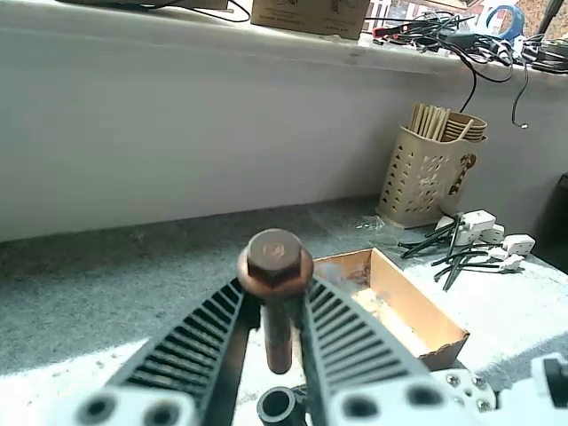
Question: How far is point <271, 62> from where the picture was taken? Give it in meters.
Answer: about 0.529 m

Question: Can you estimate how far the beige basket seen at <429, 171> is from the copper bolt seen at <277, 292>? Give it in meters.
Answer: about 0.564 m

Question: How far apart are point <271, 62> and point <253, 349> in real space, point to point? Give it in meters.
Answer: about 0.358 m

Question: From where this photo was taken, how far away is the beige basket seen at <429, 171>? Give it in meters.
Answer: about 0.622 m

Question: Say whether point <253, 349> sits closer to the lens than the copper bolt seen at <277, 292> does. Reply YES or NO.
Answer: NO

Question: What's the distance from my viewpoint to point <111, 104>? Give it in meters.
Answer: about 0.461 m

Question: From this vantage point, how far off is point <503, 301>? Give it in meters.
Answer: about 0.540 m

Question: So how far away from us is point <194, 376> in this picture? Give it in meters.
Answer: about 0.087 m

